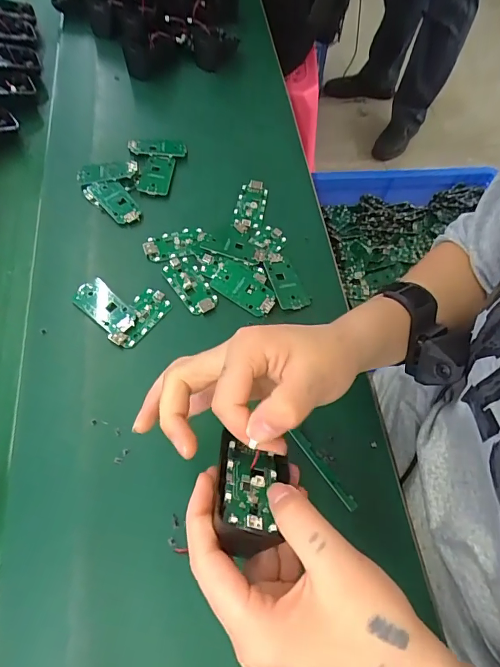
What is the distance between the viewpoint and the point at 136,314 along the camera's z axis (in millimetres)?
376

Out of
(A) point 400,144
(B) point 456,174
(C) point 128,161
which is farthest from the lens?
(A) point 400,144

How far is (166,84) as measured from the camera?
527mm

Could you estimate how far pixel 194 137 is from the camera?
1.617 feet

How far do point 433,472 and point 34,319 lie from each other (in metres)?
0.370

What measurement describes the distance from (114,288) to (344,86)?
1860mm

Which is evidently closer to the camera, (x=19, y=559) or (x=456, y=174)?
(x=19, y=559)

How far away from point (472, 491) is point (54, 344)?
361 millimetres

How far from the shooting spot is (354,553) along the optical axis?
19.2 cm

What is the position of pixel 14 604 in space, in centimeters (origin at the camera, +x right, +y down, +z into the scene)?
(-16.7, 19.3, 29.4)

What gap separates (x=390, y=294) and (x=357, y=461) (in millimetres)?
139

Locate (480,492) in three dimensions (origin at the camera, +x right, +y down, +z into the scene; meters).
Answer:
(0.171, 0.118, 0.308)

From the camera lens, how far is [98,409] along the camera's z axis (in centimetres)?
33.9

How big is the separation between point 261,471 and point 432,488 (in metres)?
0.180

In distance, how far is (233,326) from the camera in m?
0.386

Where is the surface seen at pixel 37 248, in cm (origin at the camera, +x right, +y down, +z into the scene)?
(-21.0, -8.5, 41.0)

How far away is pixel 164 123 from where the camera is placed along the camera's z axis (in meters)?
0.508

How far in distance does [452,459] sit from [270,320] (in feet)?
0.632

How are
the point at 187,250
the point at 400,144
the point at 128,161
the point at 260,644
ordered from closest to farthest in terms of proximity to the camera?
the point at 260,644 → the point at 187,250 → the point at 128,161 → the point at 400,144

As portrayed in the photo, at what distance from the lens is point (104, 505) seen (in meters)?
0.317

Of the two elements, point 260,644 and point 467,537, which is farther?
point 467,537

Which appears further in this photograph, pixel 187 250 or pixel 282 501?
pixel 187 250

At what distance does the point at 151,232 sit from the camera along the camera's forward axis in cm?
42.0
